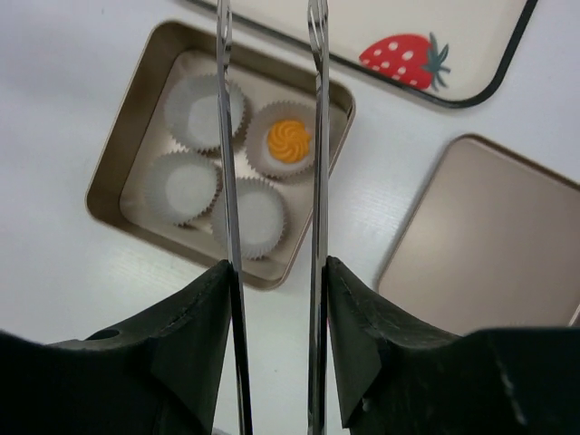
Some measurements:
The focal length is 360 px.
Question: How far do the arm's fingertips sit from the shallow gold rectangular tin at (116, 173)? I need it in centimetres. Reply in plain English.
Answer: Measured at the fingertips, my distance to the shallow gold rectangular tin is 24.7cm.

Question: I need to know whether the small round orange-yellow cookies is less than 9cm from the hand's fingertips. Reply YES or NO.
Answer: NO

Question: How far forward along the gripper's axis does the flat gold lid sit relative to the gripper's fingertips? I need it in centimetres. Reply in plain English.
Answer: Counting only the direction the gripper points, the flat gold lid is ahead of the jaw tips by 12.2cm.

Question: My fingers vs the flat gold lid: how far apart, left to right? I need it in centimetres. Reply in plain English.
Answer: Laterally, the flat gold lid lies away from the gripper tips by 19.3cm to the right.

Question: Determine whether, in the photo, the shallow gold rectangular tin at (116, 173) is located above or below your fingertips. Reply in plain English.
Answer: In the photo, the shallow gold rectangular tin at (116, 173) is above the fingertips.

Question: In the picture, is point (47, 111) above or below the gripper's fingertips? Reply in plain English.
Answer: Point (47, 111) appears above the gripper's fingertips in the picture.

